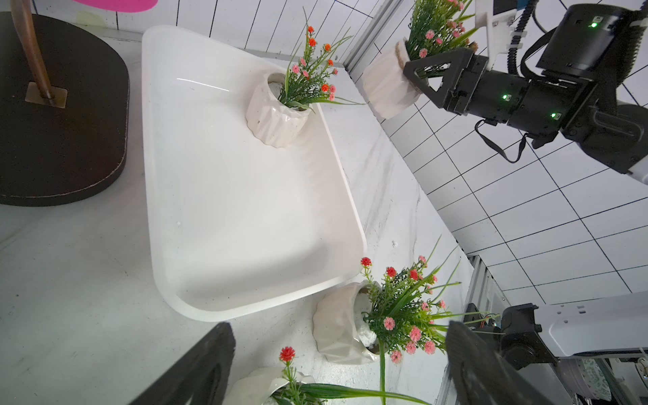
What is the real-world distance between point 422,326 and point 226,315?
0.592 ft

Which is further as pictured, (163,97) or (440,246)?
(440,246)

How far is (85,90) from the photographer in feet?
0.83

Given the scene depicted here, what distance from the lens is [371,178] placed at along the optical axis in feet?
1.80

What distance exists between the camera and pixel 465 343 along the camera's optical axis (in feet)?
0.27

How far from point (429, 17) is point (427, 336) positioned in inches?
14.87

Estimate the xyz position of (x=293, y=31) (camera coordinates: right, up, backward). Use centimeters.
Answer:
(-9.4, 38.0, -53.7)

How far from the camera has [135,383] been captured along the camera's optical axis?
0.646 feet

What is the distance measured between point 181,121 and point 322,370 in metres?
0.37

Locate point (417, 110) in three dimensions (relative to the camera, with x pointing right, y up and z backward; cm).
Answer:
(25.1, 26.1, -68.2)

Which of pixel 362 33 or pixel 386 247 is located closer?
pixel 386 247

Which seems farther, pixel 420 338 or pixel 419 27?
pixel 419 27

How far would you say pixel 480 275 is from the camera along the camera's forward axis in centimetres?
65.7

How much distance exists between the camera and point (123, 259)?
0.23 meters

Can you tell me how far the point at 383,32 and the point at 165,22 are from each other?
56.6 centimetres

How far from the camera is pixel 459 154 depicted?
0.65 m

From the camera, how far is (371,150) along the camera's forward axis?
1.987ft

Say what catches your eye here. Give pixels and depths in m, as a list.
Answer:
- marbled white desk (70, 281): 0.199 m
- shallow white plastic storage box (245, 210): 0.320 m
